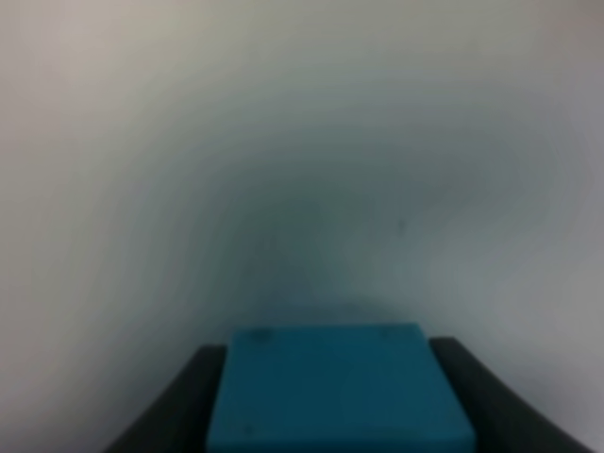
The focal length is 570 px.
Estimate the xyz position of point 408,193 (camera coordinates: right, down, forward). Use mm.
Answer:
(28, -9, 148)

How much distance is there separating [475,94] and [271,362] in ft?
0.284

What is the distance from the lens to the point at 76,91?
0.123 m

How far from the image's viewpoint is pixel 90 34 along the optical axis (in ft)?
0.397

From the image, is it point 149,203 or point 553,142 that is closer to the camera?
point 149,203

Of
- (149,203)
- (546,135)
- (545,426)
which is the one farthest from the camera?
(546,135)

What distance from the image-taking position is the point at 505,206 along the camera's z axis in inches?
6.14

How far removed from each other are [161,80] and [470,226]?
3.46 inches

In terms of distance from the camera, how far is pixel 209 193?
5.31 inches

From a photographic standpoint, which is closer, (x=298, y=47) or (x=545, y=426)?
(x=545, y=426)

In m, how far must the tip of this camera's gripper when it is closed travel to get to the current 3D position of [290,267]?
0.033

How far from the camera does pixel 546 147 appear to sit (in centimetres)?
15.6

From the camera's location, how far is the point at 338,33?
13.5cm

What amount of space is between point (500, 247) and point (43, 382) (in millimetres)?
122

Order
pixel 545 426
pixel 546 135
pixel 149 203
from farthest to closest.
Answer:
pixel 546 135 → pixel 149 203 → pixel 545 426

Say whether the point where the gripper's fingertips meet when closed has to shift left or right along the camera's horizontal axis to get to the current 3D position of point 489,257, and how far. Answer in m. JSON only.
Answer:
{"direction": "right", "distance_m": 0.048}

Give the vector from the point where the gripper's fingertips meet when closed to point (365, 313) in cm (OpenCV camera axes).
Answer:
(1.3, -0.8, 3.3)

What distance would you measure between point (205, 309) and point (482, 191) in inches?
3.13

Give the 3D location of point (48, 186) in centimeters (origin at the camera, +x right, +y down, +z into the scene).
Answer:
(-5.5, -1.0, 12.5)

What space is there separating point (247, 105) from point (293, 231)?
0.108 feet

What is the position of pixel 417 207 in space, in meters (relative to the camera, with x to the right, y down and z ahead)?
(0.031, -0.006, 0.149)

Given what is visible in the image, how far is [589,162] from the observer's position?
0.525ft

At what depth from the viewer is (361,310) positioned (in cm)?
15.2

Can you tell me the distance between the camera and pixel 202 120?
0.428 ft

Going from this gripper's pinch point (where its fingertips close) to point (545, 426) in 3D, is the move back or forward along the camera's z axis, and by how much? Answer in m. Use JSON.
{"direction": "back", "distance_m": 0.021}

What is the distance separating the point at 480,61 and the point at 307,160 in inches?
2.03
